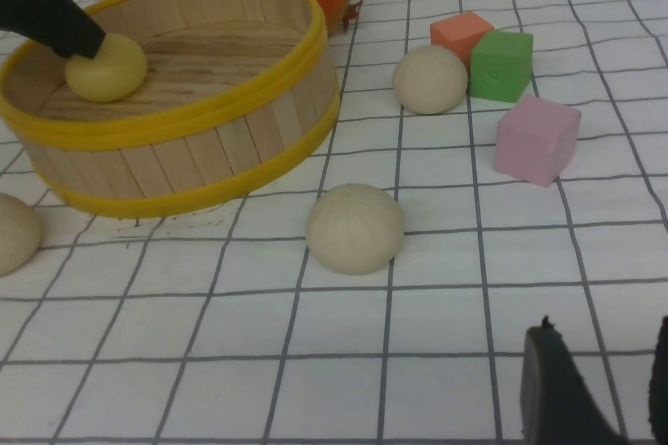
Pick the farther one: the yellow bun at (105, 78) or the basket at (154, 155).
yellow bun
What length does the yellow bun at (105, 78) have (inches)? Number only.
2.2
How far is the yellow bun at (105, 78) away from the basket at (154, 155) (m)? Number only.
0.116
